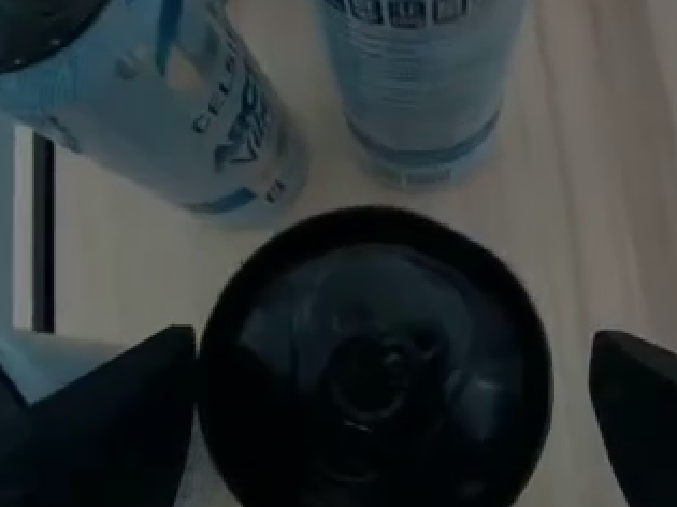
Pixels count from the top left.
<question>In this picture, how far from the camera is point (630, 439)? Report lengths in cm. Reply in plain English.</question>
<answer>The camera sees point (630, 439) at a depth of 9.7 centimeters.</answer>
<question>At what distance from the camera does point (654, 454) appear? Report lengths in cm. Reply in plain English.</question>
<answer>Point (654, 454) is at a depth of 9.1 centimeters.</answer>
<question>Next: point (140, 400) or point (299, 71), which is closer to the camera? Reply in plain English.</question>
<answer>Looking at point (140, 400) and point (299, 71), what sits nearer the lens is point (140, 400).</answer>
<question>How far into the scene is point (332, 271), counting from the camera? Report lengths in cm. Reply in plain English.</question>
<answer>The distance between the lens and point (332, 271) is 10.7 centimeters.</answer>
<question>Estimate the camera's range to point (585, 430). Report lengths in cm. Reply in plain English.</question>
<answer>Point (585, 430) sits 28.6 centimeters from the camera.</answer>
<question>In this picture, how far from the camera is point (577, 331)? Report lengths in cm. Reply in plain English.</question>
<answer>From where the picture was taken, point (577, 331) is about 29.5 centimeters away.</answer>
